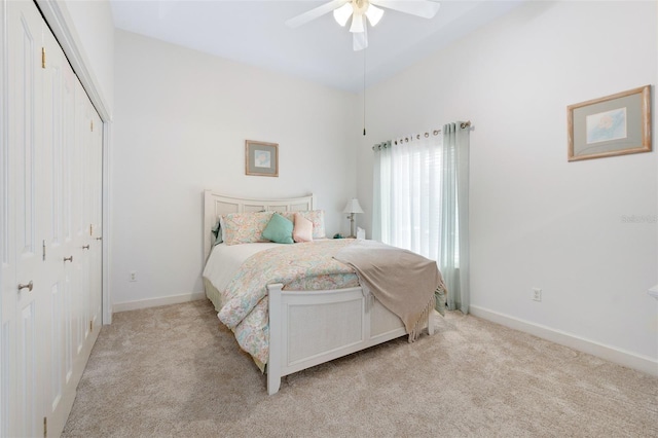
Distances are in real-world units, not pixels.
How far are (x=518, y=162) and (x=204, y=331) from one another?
3242 millimetres

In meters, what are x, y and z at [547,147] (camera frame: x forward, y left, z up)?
(2.47, -1.87, 0.61)

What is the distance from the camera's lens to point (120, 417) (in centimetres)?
153

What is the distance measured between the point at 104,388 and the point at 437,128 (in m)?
3.71

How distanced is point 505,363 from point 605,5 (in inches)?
107

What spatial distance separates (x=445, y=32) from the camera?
3.01 metres

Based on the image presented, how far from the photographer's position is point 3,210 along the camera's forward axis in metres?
0.89

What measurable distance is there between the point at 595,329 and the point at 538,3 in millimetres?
2736

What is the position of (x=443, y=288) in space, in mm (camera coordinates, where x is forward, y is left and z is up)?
(2496, -988, -598)

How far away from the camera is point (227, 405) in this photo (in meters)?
1.62

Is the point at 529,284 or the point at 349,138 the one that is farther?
the point at 349,138

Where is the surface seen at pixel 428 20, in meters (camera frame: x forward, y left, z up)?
(2.84, -0.97, 1.95)

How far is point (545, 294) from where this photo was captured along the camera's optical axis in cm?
250

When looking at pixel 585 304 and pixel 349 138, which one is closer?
pixel 585 304

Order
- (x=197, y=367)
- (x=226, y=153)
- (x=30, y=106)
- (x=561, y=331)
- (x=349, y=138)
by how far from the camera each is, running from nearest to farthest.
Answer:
(x=30, y=106) < (x=197, y=367) < (x=561, y=331) < (x=226, y=153) < (x=349, y=138)

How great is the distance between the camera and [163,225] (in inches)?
128

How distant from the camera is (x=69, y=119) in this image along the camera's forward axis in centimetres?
160

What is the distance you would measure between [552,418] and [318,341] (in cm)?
134

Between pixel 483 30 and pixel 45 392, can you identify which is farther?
pixel 483 30

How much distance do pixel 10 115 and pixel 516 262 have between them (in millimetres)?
3365

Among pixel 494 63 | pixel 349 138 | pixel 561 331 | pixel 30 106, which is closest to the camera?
pixel 30 106

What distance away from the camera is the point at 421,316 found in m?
2.41

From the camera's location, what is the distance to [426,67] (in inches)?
137
